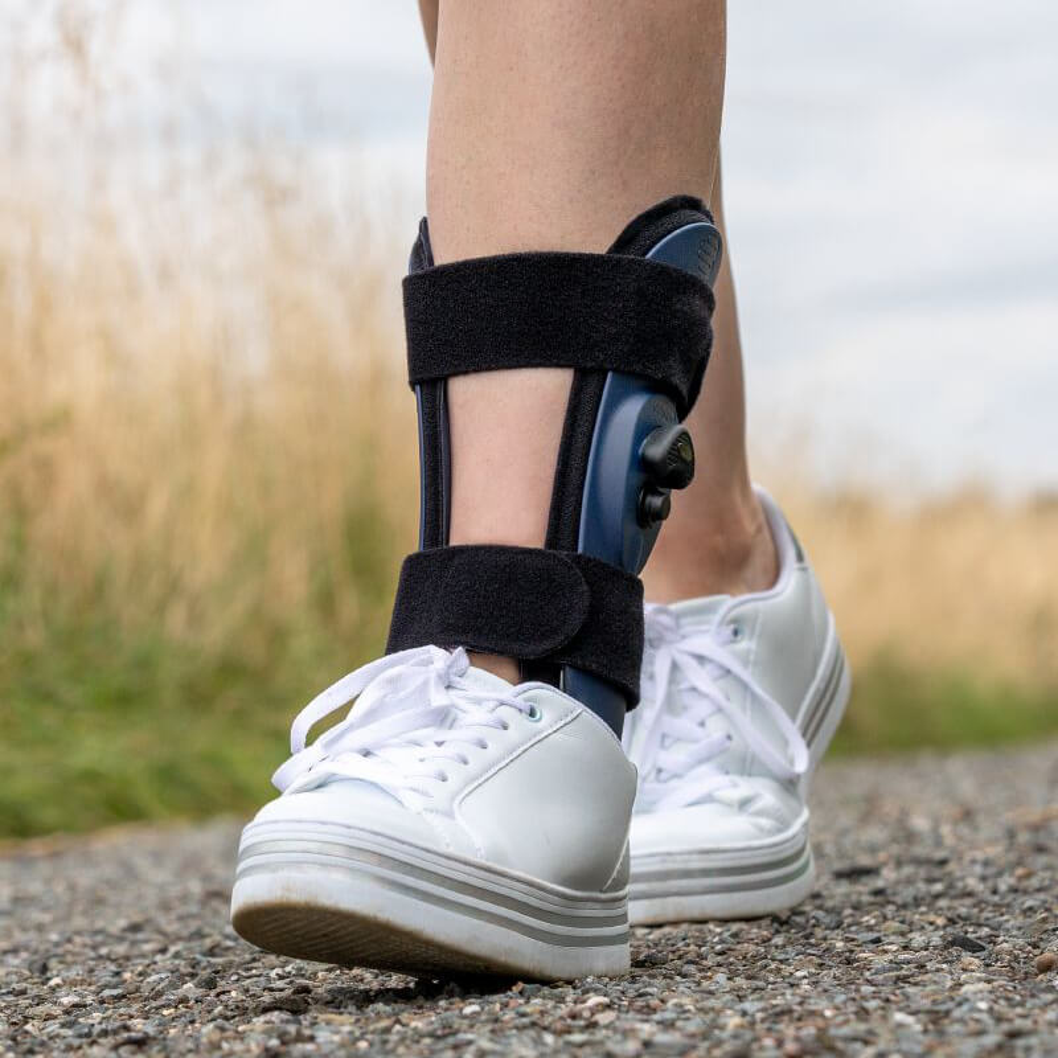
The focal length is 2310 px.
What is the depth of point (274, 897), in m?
0.793
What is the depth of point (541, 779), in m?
0.857
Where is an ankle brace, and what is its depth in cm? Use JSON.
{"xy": [598, 447], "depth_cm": 88.5}
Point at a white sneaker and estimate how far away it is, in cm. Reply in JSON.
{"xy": [732, 743], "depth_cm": 108.7}
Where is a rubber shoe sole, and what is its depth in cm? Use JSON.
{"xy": [414, 909], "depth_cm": 80.0}
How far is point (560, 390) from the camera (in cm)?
88.3
